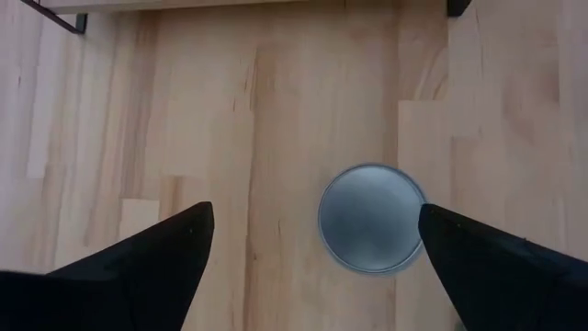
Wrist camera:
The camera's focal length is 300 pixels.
<question>If I'm looking through this camera, how far away is the spot at (428, 103) in inches? Reply in plain English.</question>
<answer>10.9 inches from the camera.</answer>
<question>If I'm looking through this camera, how far away is the spot at (261, 75) in inches? Reply in plain English.</question>
<answer>11.8 inches from the camera.</answer>
<question>If I'm looking through this camera, how far away is the spot at (481, 267) in inches? Reply in plain English.</question>
<answer>3.1 inches from the camera.</answer>
<question>If I'm looking through this camera, how far away is the spot at (393, 279) in inches? Reply in plain English.</question>
<answer>10.4 inches from the camera.</answer>
<question>If I'm looking through this camera, how far away is the spot at (333, 221) in inches? Reply in plain English.</question>
<answer>7.1 inches from the camera.</answer>
<question>If I'm looking through this camera, how far away is the spot at (434, 208) in inches? Reply in plain English.</question>
<answer>4.0 inches from the camera.</answer>
<question>Find the real distance, not the image one, between the spot at (261, 75) and the spot at (428, 103). [inches] Reply in plain English.</question>
<answer>Somewhere around 6.4 inches.</answer>
